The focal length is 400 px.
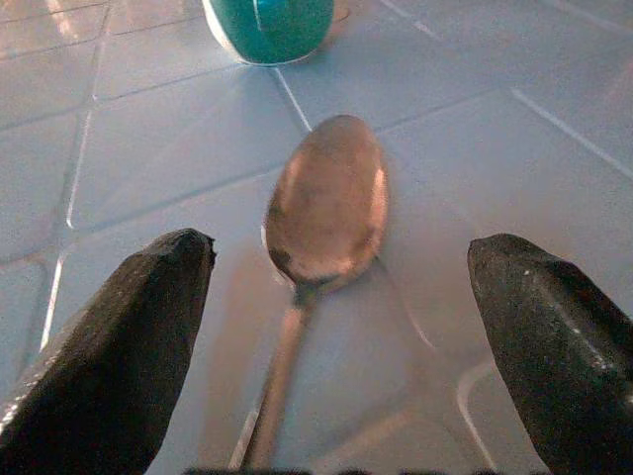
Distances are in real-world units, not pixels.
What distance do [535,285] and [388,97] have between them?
0.171 m

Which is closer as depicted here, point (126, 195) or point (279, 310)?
point (279, 310)

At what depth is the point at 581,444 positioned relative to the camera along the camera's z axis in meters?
0.063

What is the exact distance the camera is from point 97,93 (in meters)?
0.262

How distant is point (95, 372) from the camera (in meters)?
0.057

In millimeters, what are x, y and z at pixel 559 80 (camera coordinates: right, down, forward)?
(138, -85, 224)

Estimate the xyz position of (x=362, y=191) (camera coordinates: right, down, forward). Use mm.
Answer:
(18, -15, 151)

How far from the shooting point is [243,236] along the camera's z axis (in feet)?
0.490

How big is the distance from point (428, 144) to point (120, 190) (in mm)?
143

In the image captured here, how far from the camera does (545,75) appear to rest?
0.229 m

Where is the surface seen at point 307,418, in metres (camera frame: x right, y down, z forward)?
(-0.002, 0.049, 0.104)

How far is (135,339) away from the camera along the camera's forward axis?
63 millimetres

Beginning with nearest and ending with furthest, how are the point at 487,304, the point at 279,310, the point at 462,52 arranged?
the point at 487,304
the point at 279,310
the point at 462,52

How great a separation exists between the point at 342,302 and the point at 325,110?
0.127 m

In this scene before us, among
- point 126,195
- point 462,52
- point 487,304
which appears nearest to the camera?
point 487,304

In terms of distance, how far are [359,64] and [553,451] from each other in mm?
237

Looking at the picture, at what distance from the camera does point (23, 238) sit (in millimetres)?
163

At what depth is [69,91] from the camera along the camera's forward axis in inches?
10.63

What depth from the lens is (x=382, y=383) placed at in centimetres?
10.9

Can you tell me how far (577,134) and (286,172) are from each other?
138 millimetres

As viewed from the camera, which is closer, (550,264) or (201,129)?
(550,264)

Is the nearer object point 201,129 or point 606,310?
point 606,310

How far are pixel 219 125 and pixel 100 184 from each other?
6.8 cm
